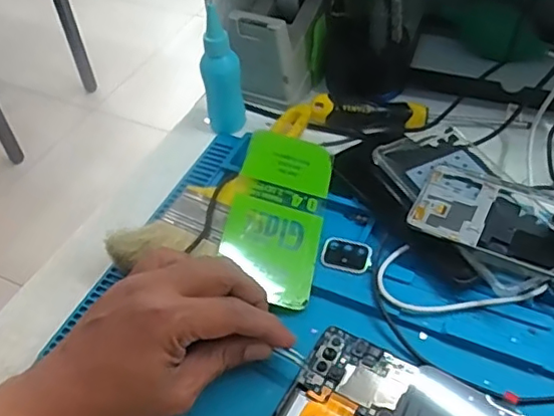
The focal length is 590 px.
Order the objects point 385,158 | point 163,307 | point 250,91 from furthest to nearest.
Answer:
1. point 250,91
2. point 385,158
3. point 163,307

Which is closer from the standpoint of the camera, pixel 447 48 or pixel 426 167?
pixel 426 167

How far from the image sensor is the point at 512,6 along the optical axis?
0.564 meters

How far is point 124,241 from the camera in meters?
0.430

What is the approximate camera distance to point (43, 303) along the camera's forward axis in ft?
1.438

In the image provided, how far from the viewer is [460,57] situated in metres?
0.587

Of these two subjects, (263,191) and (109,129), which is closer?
(263,191)

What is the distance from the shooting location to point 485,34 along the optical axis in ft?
1.908

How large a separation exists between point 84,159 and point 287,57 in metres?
1.206

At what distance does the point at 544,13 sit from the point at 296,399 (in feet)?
1.401

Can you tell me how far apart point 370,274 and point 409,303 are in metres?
0.034

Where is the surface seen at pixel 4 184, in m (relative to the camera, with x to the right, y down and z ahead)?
(-0.736, -0.064, 1.597)

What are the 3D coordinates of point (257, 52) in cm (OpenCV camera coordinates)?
(-1.8, -14.2, 54.3)

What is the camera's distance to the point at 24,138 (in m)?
1.771

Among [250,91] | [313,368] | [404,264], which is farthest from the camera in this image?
[250,91]

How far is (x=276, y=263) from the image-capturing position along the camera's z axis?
43.0 centimetres

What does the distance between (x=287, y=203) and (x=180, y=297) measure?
151 mm

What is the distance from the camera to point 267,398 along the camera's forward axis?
377 mm

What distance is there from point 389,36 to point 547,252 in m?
0.246

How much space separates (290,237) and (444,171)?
0.435 ft

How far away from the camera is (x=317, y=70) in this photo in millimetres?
587

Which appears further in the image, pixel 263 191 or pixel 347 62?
pixel 347 62

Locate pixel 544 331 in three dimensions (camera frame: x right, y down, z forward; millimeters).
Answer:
(176, 81, 389)
